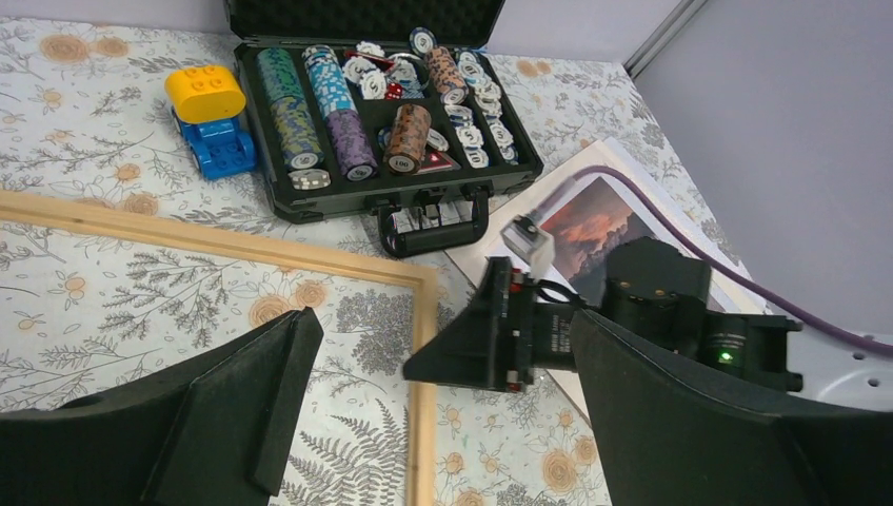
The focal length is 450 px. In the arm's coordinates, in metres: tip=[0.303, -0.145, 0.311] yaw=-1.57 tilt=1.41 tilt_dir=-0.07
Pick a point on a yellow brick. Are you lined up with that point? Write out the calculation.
Yellow brick: at (205, 95)
Where the gripper would land if lowered vertically: (317, 439)
Error right in the picture ≈ -0.152 m
Error up in the picture ≈ 0.279 m
Picture right, in the arm's axes = (cos(yaw), sin(yaw)) = (cos(-1.57), sin(-1.57)) = (0.001, -1.000)
Picture up, in the arm's axes = (-sin(yaw), cos(yaw)) = (1.000, 0.001)
Move = error right × picture right + error up × picture up = -0.152 × (0.001, -1.000) + 0.279 × (1.000, 0.001) = (0.279, 0.152) m
Target = tip + move = (0.303, -0.145) + (0.279, 0.152) = (0.582, 0.007) m
Length of the move = √(0.279² + 0.152²) = 0.318 m
Lined up (within 0.02 m)? 0.318 ≥ 0.02, so no
